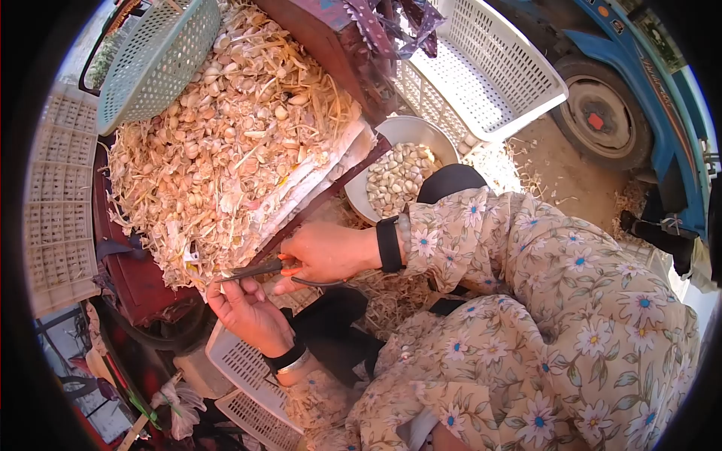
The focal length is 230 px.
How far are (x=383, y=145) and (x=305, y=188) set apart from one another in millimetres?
143

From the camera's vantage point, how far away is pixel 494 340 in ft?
0.524

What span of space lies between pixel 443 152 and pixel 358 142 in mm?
296

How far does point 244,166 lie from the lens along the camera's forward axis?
340 mm

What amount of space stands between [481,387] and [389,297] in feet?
2.016

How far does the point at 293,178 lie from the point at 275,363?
10.65 inches

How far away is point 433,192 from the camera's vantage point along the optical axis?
0.318 meters

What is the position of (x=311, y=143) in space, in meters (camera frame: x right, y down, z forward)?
(-0.099, -0.135, 0.335)

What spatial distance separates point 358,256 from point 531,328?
18.8cm

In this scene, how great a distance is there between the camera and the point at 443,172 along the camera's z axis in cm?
31.7

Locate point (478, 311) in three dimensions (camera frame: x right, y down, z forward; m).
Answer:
(0.104, 0.082, 0.205)

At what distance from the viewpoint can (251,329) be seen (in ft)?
0.728

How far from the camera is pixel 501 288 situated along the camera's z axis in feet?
0.787

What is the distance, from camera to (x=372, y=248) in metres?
0.250

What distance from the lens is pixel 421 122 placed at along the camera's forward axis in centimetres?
49.9

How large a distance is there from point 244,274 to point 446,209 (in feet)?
0.808

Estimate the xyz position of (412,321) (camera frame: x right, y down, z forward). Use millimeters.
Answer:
(59, 144, 343)

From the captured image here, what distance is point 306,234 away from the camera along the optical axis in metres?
0.264
